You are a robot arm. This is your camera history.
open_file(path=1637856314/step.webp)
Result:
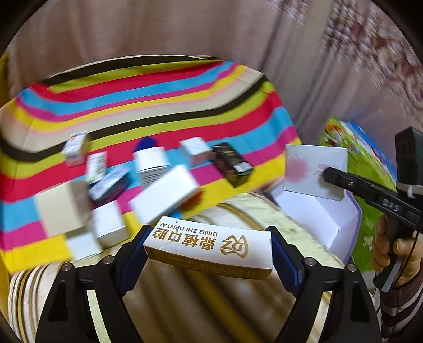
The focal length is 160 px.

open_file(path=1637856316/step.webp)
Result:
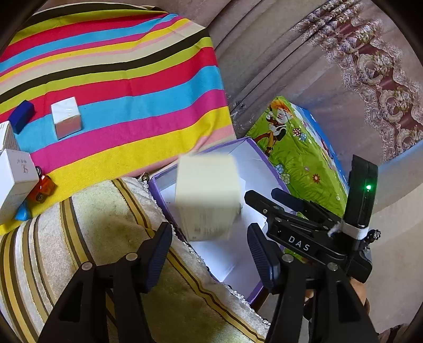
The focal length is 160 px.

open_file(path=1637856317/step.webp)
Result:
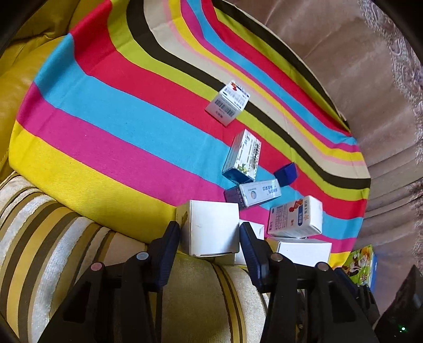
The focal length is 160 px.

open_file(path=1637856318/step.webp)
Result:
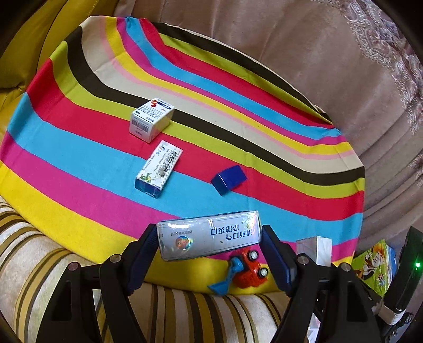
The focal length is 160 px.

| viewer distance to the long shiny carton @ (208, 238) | 4 inches |
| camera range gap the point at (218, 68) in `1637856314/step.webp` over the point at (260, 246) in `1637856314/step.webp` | 19 inches |
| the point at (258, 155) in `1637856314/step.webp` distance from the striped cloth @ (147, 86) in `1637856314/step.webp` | 19 inches |
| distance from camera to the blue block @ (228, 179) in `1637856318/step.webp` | 9 inches |
